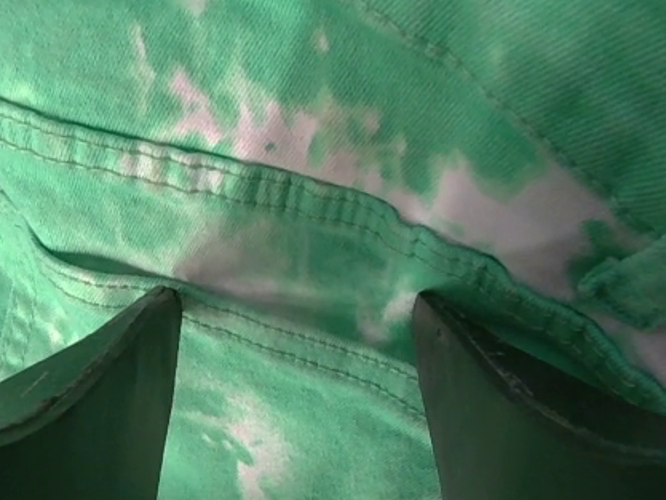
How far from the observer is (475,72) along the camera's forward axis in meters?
0.095

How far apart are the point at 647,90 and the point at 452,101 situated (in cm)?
2.7

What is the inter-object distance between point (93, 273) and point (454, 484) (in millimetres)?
93

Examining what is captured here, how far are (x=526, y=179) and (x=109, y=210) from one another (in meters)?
0.087

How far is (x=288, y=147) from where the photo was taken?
116 mm

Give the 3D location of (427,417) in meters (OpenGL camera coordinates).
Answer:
(0.020, -0.036, -0.137)

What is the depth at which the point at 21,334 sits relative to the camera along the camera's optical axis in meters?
0.177

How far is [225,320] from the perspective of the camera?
0.463 ft

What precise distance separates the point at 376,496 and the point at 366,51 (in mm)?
102

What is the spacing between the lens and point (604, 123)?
91 millimetres

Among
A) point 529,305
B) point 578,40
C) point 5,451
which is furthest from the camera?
point 529,305

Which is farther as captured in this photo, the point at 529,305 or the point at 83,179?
the point at 83,179

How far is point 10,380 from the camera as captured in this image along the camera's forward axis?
0.091 meters

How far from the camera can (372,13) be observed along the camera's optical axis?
0.098 metres

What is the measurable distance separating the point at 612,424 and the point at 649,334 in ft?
0.125

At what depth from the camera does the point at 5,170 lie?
0.466ft

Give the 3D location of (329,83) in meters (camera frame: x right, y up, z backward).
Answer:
(-0.001, 0.029, -0.107)

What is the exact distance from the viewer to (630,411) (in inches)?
3.16

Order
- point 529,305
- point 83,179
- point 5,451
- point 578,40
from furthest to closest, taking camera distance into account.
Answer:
point 83,179, point 529,305, point 578,40, point 5,451

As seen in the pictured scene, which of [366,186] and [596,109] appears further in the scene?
[366,186]

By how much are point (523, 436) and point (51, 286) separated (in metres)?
0.126

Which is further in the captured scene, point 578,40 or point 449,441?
point 449,441

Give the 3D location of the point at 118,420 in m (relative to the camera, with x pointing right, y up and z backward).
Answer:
(-0.035, -0.028, -0.100)
